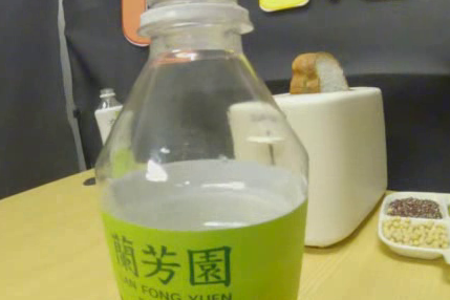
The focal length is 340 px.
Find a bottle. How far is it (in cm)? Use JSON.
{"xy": [200, 164], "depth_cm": 8.4}
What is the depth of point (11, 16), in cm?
82.4
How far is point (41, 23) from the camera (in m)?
0.905
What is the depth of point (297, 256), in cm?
9.8
